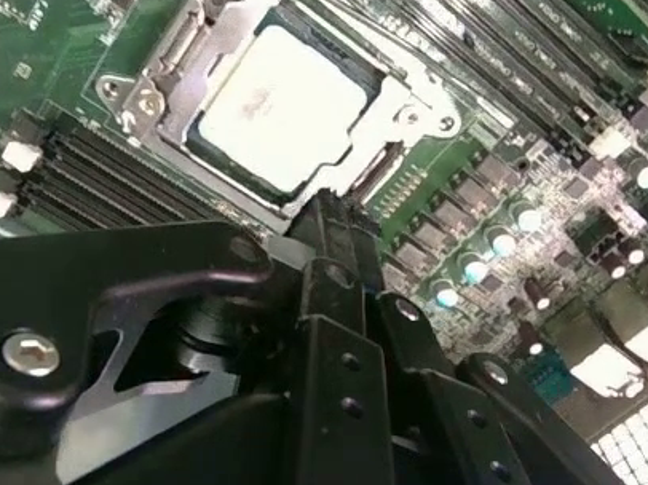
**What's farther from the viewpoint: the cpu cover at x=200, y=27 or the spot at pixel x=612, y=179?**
spot at pixel x=612, y=179

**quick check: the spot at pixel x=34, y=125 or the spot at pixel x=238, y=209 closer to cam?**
spot at pixel x=34, y=125

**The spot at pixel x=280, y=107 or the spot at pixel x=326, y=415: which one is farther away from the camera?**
spot at pixel x=280, y=107

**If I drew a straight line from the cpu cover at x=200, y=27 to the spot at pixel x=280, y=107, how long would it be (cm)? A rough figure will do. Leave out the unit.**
3

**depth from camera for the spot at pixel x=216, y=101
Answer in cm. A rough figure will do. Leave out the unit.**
20

